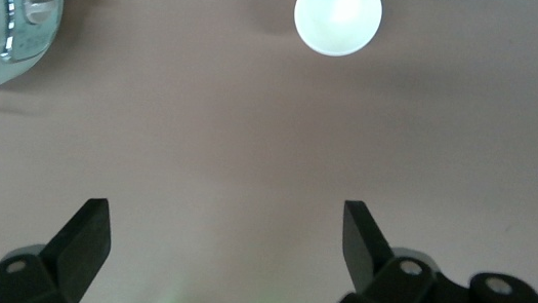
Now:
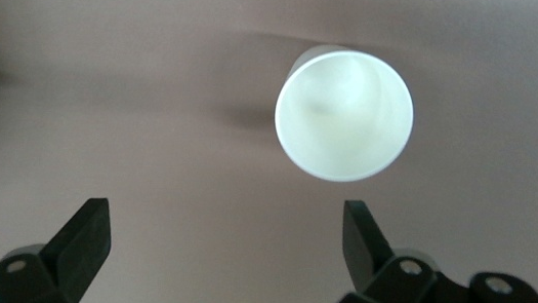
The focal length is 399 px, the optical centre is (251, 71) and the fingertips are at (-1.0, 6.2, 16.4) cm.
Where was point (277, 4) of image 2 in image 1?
out of view
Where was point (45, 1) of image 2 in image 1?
out of view
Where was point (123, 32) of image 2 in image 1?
out of view
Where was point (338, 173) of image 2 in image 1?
[334, 48]
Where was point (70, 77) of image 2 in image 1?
out of view
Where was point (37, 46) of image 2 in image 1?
out of view
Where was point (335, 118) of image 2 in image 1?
[333, 19]
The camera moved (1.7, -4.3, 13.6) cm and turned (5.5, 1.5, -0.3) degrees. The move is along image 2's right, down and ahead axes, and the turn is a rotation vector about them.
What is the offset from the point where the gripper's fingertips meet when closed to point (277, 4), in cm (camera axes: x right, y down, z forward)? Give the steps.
Match in image 1: out of view, so can't triangulate
Depth by eye ~ 29.2 cm
Right of the camera = (x - centre x) * depth / focal length = (277 - 251) * 29.2 / 399 = 1.9 cm
Down from the camera = (y - centre y) * depth / focal length = (4 - 71) * 29.2 / 399 = -4.9 cm
From the fingertips = (right, down, depth) - fingertips = (1.9, -4.9, 29.2) - (-1.0, 6.2, 16.4) = (2.9, -11.1, 12.8) cm
Between the fingers? no
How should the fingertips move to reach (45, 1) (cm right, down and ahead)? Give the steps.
Match in image 1: out of view, so can't triangulate
Depth by eye ~ 29.8 cm
Right of the camera = (x - centre x) * depth / focal length = (45 - 251) * 29.8 / 399 = -15.4 cm
Down from the camera = (y - centre y) * depth / focal length = (1 - 71) * 29.8 / 399 = -5.2 cm
From the fingertips = (right, down, depth) - fingertips = (-15.4, -5.2, 29.8) - (-1.0, 6.2, 16.4) = (-14.4, -11.4, 13.4) cm
Between the fingers? no
